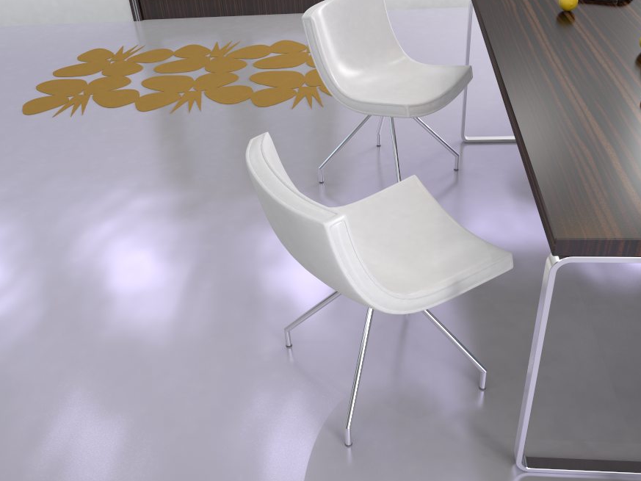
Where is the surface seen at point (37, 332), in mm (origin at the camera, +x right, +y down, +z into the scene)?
(-1052, 341, 2404)

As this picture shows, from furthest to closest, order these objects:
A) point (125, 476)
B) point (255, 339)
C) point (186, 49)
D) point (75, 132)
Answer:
point (186, 49) → point (75, 132) → point (255, 339) → point (125, 476)

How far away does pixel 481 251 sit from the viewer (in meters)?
1.80

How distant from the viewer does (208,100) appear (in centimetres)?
414

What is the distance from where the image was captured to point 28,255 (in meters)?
2.82

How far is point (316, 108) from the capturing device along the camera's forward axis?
154 inches

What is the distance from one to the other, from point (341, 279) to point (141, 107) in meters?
2.95

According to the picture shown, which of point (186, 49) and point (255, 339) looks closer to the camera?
point (255, 339)

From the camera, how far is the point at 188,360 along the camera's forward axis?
7.31ft

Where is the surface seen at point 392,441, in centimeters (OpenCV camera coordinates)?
(21, 59, 190)

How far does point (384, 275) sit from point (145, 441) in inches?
34.9

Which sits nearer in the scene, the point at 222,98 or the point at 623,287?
the point at 623,287

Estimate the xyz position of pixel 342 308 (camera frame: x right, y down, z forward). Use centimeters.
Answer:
(8, 25, 240)

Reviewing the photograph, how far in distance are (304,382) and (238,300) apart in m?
0.51

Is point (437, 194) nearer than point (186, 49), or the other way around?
point (437, 194)

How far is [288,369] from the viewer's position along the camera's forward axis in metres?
2.17

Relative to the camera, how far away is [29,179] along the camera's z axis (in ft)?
11.2

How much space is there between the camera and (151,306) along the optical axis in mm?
2485

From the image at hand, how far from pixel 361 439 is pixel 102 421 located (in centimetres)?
82

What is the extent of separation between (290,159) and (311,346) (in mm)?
1402

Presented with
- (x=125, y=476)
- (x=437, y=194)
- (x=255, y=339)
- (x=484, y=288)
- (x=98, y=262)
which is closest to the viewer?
(x=125, y=476)

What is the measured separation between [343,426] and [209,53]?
11.9 ft

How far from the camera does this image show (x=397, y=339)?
2.25 m
